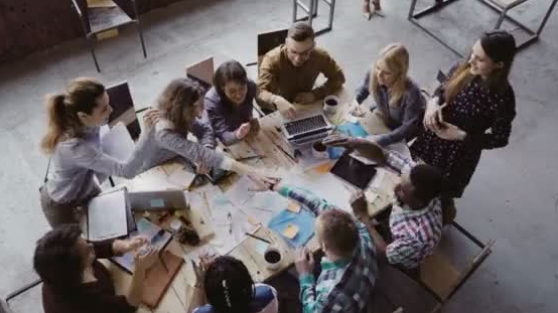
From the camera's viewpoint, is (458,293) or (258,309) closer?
(258,309)

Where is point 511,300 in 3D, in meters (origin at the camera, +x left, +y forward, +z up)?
(-1.55, 3.21, -0.96)

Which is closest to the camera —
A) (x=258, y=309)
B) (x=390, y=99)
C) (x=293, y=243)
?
(x=258, y=309)

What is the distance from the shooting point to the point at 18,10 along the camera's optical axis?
14.0ft

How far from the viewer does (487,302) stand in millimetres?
3186

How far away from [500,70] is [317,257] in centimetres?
140

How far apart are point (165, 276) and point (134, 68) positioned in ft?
9.03

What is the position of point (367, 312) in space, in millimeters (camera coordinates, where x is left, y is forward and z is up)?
(-431, 2352, -763)

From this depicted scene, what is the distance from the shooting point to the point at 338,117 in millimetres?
3033

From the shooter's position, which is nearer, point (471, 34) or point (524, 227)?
point (524, 227)

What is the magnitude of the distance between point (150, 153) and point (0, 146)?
196cm

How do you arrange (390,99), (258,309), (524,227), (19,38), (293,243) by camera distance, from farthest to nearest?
(19,38) > (524,227) > (390,99) > (293,243) > (258,309)

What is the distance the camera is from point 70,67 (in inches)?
177

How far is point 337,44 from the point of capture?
4.87 metres

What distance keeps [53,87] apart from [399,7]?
3.65 meters

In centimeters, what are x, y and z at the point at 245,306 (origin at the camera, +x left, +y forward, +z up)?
(14, 196, -61)

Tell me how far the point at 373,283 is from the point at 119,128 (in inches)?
68.6

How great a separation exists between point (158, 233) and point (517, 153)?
309 cm

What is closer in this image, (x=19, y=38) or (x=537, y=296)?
(x=537, y=296)

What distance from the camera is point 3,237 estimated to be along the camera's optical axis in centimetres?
337

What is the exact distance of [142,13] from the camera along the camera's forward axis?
504 cm

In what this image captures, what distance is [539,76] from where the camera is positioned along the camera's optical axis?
15.2 ft

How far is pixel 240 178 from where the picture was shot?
266cm
